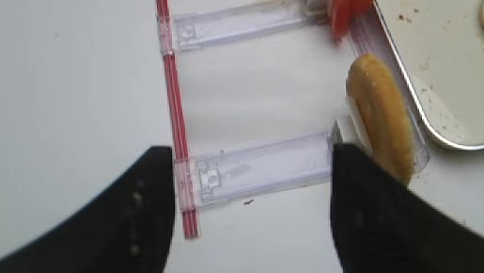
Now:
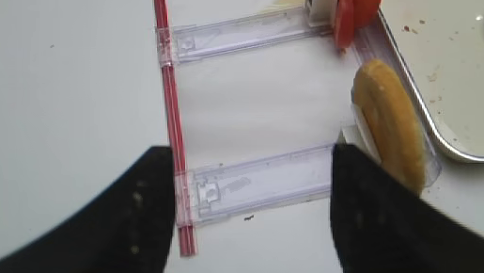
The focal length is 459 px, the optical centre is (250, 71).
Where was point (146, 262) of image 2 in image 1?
on the gripper
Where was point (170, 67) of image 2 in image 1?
[171, 56]
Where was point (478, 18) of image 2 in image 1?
[471, 6]
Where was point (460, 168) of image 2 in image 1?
[448, 154]
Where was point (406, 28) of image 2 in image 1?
[400, 17]
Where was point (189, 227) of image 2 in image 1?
[192, 211]
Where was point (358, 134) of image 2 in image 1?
[351, 124]
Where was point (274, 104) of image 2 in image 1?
[272, 93]
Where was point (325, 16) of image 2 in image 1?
[322, 5]
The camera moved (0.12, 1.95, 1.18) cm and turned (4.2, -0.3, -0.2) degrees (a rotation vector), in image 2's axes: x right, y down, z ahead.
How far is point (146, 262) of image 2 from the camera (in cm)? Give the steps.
Match in image 1: it moves with the camera, so can't triangulate
Depth ≈ 9.4 cm
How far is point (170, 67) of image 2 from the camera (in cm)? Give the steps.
Match in image 1: (171, 56)
Lens distortion: small
Without the rotation = (171, 56) rotated by (-4.2, 0.3, 0.2) degrees = (173, 89)
Disparity in y = 89 - 67 = 22 px
Pixels from centre = 89 - 71 = 18 px
Depth = (focal length · move down - pixels from centre · move ahead) / disparity = (459 · 1.95 - 18 · 1.18) / 22 = (895.05 - 21.24) / 22 = 873.81 / 22 = 39.7 cm
